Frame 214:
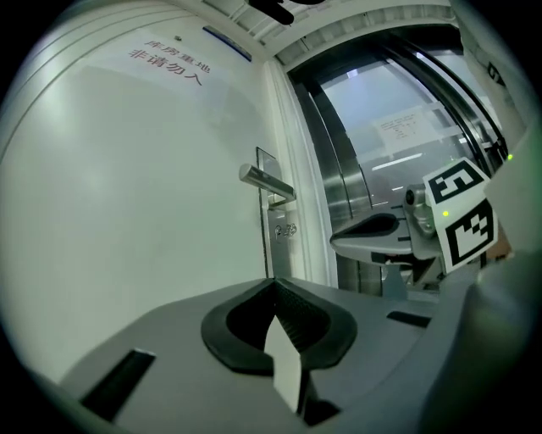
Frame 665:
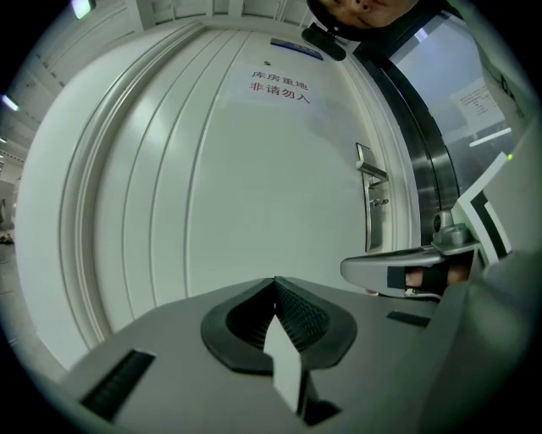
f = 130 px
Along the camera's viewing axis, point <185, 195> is 8.6 in out.
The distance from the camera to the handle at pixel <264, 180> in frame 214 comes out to 6.6 in.
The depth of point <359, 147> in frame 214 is 21.8 in.
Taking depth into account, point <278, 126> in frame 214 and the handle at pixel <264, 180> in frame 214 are 12.0 in apart.
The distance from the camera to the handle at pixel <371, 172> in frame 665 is 9.8 in.
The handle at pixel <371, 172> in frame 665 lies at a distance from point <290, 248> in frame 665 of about 10.2 in.
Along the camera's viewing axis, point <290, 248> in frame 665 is 10.0 in out.
